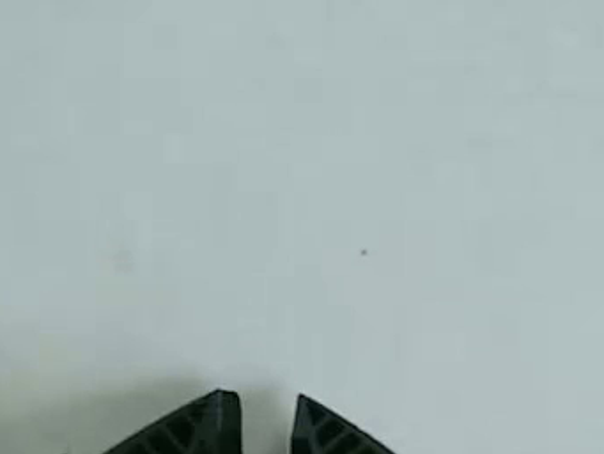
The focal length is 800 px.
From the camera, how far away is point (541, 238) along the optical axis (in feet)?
0.430

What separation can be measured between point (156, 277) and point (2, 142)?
0.031 metres

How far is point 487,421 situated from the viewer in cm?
13.0

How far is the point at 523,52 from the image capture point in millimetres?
131

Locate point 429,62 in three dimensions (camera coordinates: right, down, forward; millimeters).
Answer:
(20, -26, 130)

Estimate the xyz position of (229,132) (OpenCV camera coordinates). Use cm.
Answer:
(-1.1, -1.5, 12.8)

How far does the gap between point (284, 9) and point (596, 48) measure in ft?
0.164

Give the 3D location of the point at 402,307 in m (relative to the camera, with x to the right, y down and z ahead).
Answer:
(0.016, 0.013, 0.129)

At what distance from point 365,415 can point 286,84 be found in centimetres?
5.5

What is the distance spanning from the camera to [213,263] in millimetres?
127

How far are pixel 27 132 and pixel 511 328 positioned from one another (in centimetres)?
8.3

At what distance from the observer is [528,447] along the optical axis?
0.430 ft

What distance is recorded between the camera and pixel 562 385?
0.131m

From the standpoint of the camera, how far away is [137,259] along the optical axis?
0.126 m

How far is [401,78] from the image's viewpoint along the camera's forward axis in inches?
5.10

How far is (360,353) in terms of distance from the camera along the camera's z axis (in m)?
0.129

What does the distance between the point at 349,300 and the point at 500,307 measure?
2.5cm

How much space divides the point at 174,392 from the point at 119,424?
10 mm
